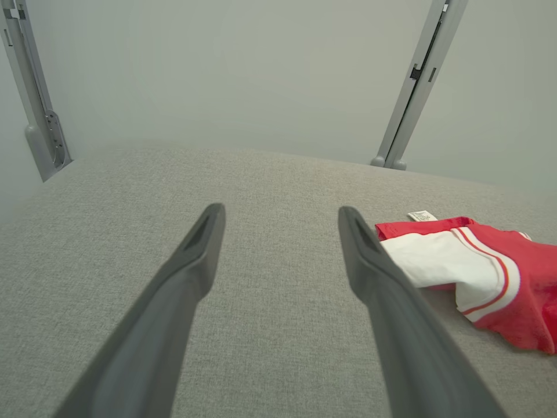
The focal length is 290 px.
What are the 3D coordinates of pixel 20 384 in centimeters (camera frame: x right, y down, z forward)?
(-16.8, 11.5, 17.5)

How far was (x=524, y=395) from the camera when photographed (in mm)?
213

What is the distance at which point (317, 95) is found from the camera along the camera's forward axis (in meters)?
0.751

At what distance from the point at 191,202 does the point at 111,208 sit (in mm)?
88

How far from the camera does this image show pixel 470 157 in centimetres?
82.7

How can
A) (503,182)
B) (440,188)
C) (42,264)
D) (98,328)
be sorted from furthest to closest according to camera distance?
(503,182), (440,188), (42,264), (98,328)

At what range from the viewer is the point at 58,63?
28.43 inches

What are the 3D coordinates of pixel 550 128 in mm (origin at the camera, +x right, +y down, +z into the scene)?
(753, -224, 759)

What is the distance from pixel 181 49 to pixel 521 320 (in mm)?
816

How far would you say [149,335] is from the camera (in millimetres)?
61

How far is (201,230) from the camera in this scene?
0.089 metres

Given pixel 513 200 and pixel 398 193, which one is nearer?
pixel 398 193

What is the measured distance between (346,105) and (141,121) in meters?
0.592

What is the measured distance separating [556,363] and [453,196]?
256mm

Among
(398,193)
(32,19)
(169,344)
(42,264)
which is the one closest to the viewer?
(169,344)

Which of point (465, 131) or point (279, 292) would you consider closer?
point (279, 292)

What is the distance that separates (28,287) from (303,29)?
0.714 meters

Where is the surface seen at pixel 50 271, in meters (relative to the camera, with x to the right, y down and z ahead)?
(-0.201, 0.056, 0.241)

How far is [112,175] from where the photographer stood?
36.8 cm

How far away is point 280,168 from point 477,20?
62.5 cm

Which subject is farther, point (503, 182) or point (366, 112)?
point (503, 182)

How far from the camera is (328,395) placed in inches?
7.82

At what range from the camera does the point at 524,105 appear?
0.729m
